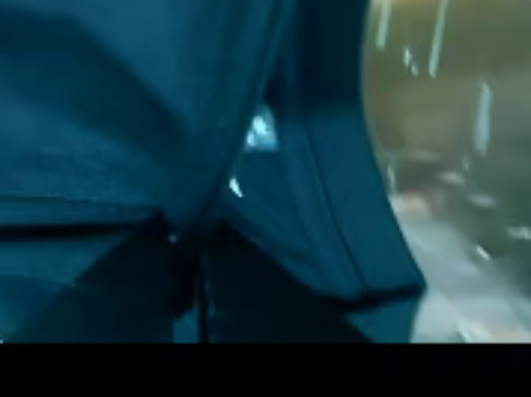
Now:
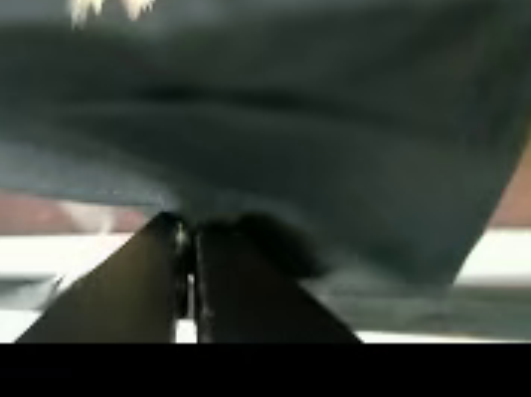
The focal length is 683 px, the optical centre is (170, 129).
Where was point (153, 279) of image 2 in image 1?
on the gripper
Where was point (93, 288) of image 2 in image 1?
on the gripper
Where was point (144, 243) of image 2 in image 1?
on the gripper
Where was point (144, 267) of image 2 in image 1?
on the gripper
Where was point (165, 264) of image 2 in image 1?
on the gripper
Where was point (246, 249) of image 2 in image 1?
on the gripper
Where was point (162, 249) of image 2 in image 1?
on the gripper
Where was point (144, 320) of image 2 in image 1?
on the gripper
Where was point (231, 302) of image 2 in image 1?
on the gripper
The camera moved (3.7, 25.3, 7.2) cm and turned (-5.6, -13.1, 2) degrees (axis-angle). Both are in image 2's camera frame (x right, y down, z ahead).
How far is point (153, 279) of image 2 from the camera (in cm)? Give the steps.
In image 1: it moves with the camera, so can't triangulate
Depth by eye ≈ 14.4 cm
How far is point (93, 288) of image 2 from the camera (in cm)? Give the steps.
In image 1: it moves with the camera, so can't triangulate
Depth by eye ≈ 13.7 cm
